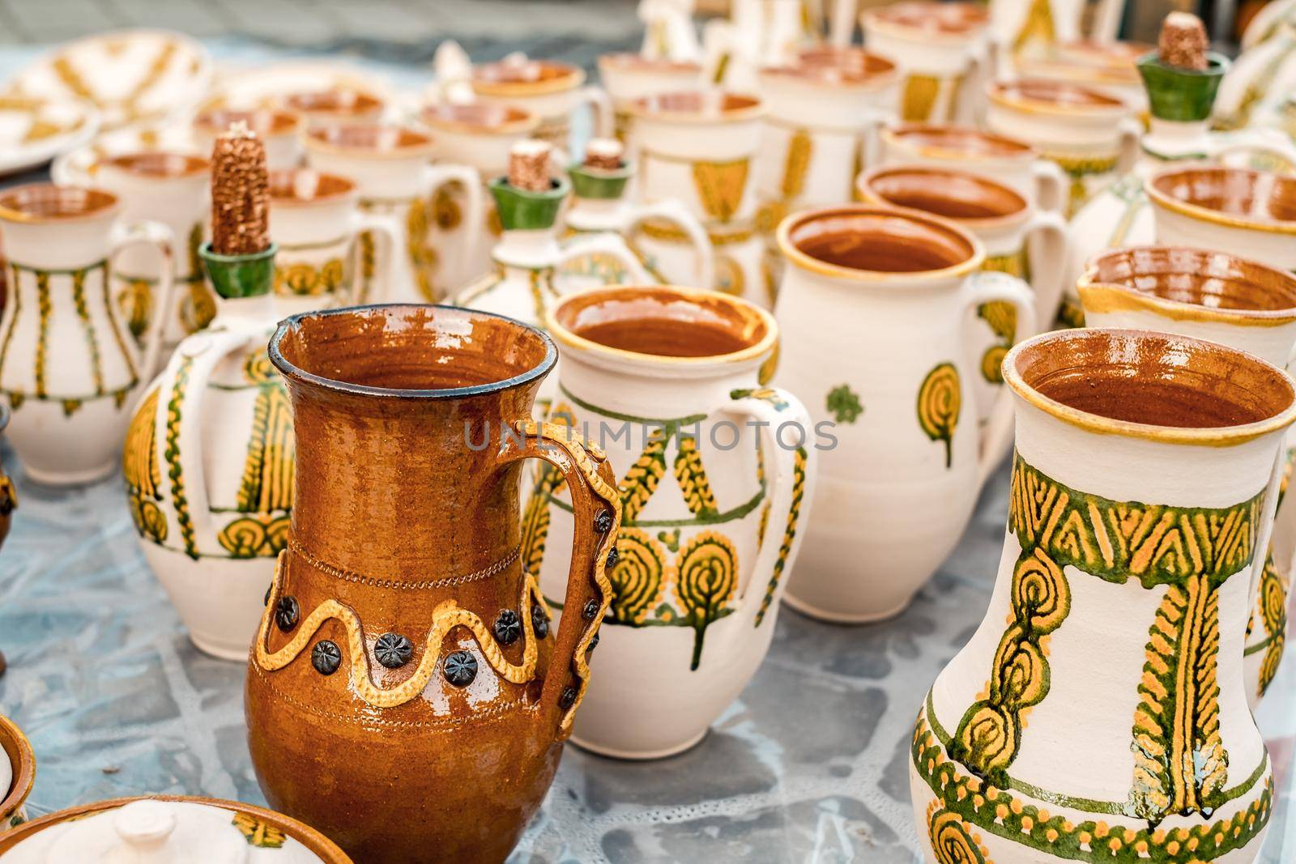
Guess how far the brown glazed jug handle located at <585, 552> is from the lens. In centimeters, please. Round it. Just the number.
79
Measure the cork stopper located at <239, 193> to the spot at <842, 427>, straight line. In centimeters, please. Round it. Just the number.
31
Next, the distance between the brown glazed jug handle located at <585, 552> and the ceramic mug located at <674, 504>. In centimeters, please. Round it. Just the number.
12
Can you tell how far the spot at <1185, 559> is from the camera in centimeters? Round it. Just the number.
75
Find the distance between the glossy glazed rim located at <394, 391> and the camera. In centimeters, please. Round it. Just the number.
76
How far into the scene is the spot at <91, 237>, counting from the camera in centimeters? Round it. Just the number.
114
